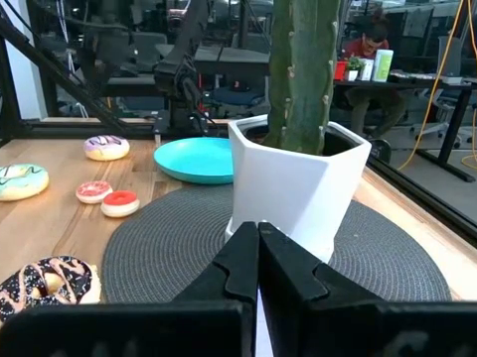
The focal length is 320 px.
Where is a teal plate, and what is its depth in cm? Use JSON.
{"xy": [194, 159], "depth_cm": 61.3}
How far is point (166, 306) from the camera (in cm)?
3.5
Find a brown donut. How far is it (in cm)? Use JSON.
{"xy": [57, 281], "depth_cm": 28.4}
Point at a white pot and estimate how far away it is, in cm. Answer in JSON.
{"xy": [295, 187], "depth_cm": 29.5}
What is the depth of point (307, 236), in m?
0.327
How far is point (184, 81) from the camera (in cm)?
67.9
